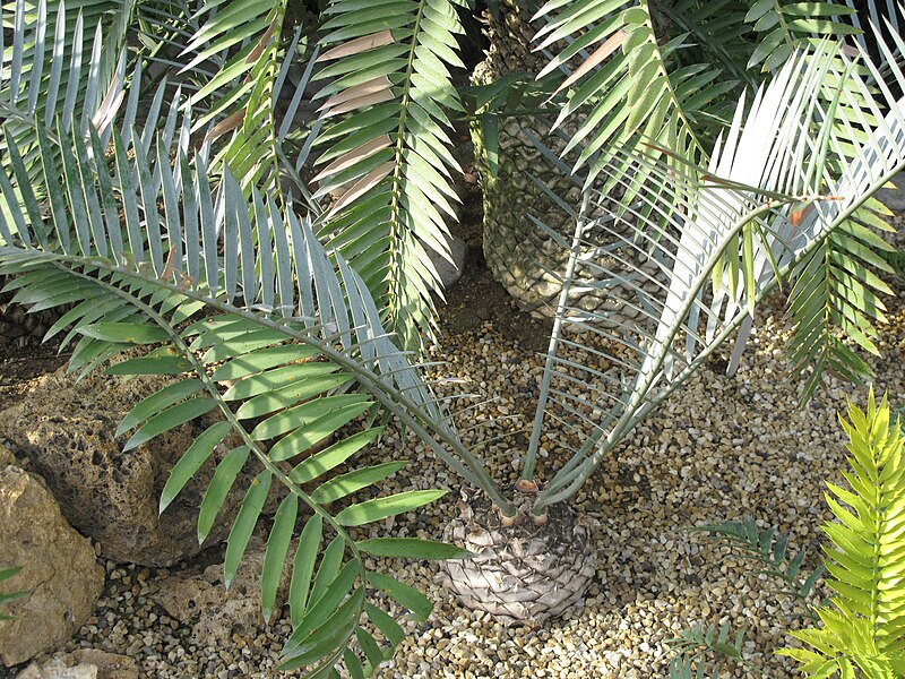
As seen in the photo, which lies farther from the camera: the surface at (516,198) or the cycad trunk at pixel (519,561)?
the surface at (516,198)

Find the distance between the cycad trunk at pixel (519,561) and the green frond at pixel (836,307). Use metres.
0.62 m

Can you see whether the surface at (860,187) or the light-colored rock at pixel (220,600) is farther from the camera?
the light-colored rock at pixel (220,600)

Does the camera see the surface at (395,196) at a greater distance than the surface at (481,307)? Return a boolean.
false

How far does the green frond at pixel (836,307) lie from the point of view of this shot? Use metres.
2.18 m

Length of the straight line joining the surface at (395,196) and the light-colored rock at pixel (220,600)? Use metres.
0.63 m

